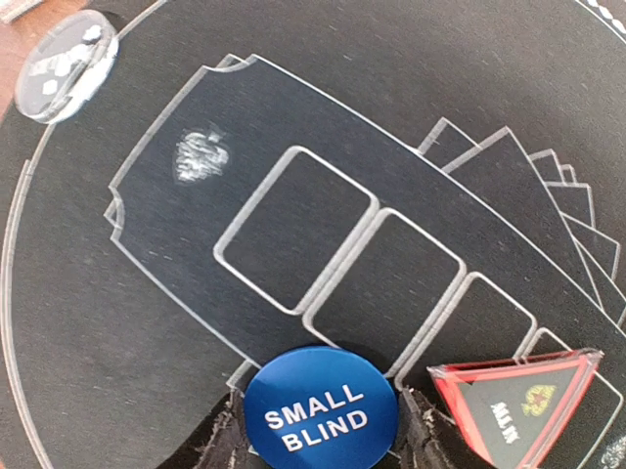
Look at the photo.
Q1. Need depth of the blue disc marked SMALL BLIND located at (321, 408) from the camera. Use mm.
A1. Somewhere near 88 mm.

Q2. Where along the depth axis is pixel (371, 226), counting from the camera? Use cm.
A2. It's about 10.2 cm away.

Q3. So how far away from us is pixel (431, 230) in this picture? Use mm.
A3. Approximately 101 mm.

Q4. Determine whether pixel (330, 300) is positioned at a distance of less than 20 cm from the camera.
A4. Yes

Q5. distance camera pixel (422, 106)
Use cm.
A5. It's about 10.6 cm away.

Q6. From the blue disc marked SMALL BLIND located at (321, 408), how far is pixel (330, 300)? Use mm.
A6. I'd say 33 mm.

